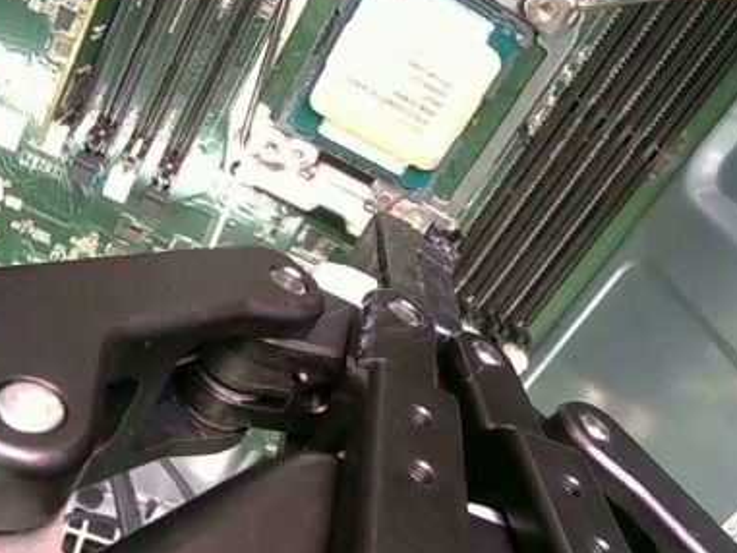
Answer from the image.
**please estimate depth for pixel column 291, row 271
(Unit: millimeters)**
It's 114mm away.

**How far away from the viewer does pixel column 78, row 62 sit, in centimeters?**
Roughly 19cm from the viewpoint.

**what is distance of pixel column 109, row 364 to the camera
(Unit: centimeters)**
Around 8cm.

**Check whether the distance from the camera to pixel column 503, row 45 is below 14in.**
yes

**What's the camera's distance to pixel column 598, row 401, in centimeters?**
23cm or so.

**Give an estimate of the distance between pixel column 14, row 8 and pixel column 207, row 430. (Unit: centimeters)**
Around 15cm, point to point.

